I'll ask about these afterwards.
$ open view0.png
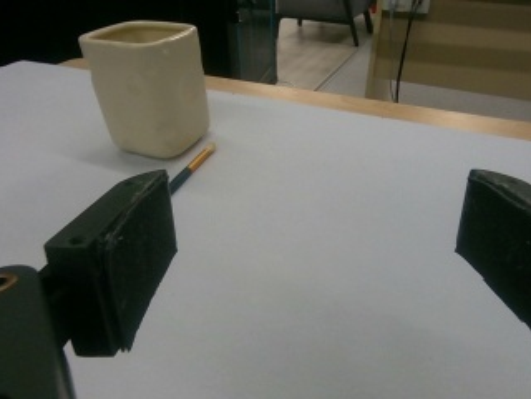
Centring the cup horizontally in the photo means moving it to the right.
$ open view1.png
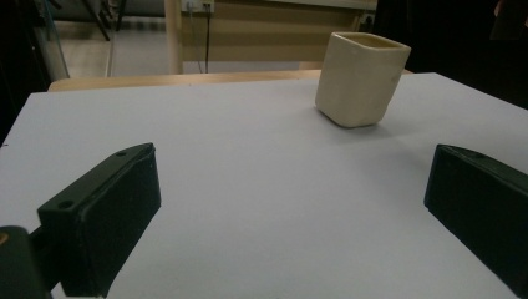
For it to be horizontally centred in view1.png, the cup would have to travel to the left.
